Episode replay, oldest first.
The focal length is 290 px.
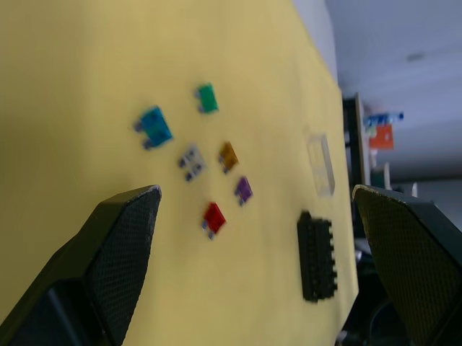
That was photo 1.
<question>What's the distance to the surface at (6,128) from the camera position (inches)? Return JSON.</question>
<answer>{"result_in": 3.6}</answer>
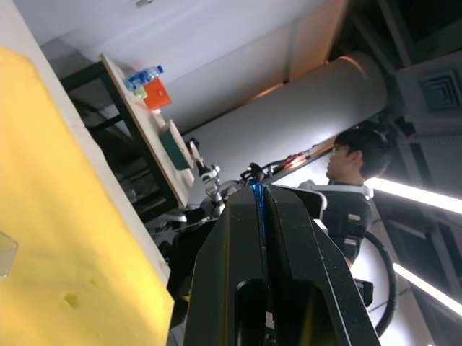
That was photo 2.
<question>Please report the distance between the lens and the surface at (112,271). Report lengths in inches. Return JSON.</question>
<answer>{"result_in": 15.0}</answer>
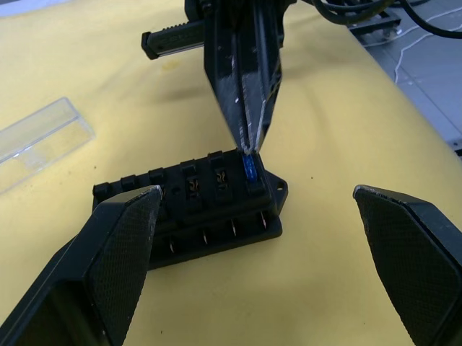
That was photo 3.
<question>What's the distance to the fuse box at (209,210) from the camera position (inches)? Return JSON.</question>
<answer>{"result_in": 5.2}</answer>
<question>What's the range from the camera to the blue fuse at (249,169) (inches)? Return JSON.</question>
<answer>{"result_in": 5.2}</answer>
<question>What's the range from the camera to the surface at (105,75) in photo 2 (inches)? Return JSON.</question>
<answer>{"result_in": 43.4}</answer>
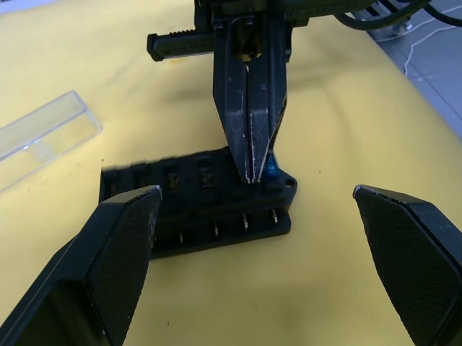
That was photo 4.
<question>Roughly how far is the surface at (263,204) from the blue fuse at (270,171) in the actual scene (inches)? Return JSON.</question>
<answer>{"result_in": 0.7}</answer>
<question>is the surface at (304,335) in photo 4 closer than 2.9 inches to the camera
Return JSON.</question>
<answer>{"result": false}</answer>
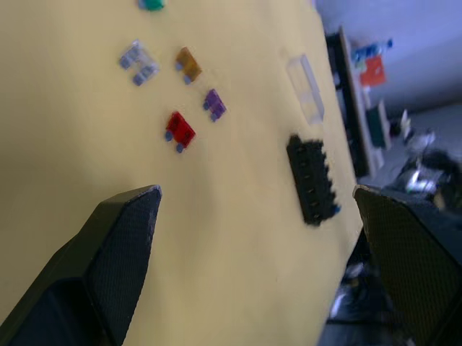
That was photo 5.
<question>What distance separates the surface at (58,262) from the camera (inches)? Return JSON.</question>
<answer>{"result_in": 2.4}</answer>
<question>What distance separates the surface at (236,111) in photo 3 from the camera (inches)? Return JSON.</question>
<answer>{"result_in": 4.5}</answer>
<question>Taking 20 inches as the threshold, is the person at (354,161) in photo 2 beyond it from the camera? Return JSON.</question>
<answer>{"result": true}</answer>
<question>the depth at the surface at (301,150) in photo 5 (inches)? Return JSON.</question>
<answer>{"result_in": 12.4}</answer>
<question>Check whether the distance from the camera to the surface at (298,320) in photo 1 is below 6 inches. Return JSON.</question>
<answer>{"result": false}</answer>
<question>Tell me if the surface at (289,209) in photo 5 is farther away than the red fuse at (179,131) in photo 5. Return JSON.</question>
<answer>{"result": true}</answer>
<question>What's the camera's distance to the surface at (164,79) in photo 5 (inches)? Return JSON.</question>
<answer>{"result_in": 6.5}</answer>
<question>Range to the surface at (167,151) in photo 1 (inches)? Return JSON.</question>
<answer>{"result_in": 6.2}</answer>
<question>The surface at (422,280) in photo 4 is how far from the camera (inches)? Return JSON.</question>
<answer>{"result_in": 2.5}</answer>
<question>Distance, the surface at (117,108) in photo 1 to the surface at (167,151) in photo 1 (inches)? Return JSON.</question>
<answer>{"result_in": 1.4}</answer>
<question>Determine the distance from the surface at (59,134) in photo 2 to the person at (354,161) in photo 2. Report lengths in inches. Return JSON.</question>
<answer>{"result_in": 35.0}</answer>
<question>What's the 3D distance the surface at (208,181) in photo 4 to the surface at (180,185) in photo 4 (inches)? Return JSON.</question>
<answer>{"result_in": 0.6}</answer>
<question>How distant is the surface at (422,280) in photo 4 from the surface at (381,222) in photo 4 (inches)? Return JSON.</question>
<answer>{"result_in": 0.9}</answer>
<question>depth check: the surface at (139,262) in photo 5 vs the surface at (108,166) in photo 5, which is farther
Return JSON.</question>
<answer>{"result": "surface at (108,166) in photo 5"}</answer>
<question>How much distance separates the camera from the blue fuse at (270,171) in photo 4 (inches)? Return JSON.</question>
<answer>{"result_in": 5.4}</answer>
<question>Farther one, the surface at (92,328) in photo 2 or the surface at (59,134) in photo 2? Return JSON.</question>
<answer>{"result": "surface at (59,134) in photo 2"}</answer>
